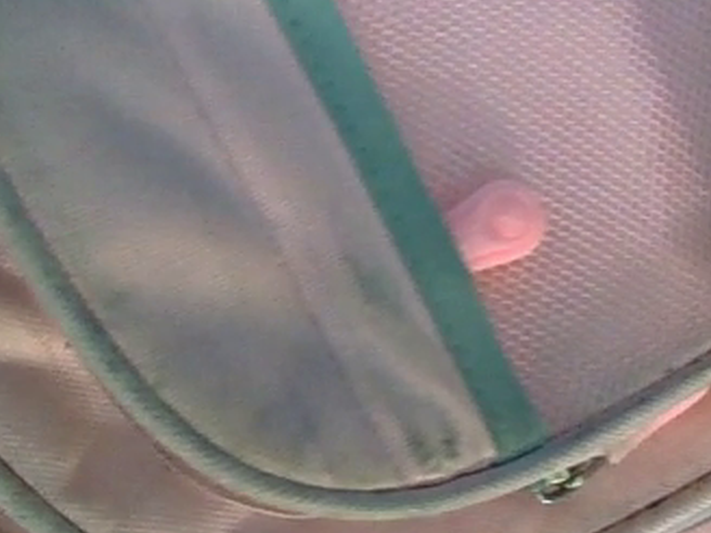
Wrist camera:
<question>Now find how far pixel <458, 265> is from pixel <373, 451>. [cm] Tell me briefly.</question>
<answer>Close to 3.5 centimetres.</answer>
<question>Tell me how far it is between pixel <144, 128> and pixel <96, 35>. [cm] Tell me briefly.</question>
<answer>It's about 1.6 centimetres.</answer>
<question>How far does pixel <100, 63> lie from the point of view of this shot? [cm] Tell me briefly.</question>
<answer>Pixel <100, 63> sits about 14.5 centimetres away.</answer>
